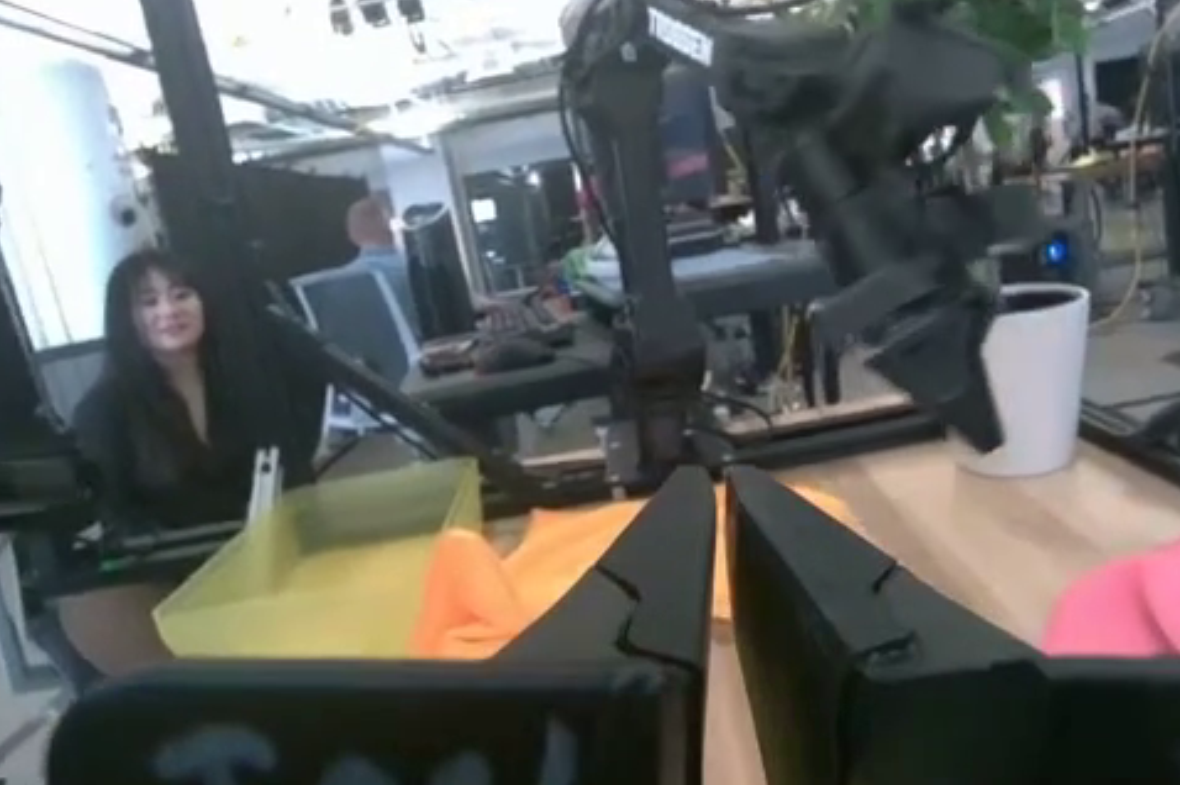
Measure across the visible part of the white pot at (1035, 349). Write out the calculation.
Actual span ≈ 16.4 cm
Edge pixels: (1014, 474), (1035, 285)
Span in the image = √((1035 - 1014)² + (474 - 285)²) = 190 px
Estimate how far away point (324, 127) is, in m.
4.398
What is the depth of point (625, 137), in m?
0.693
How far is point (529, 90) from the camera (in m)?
4.557
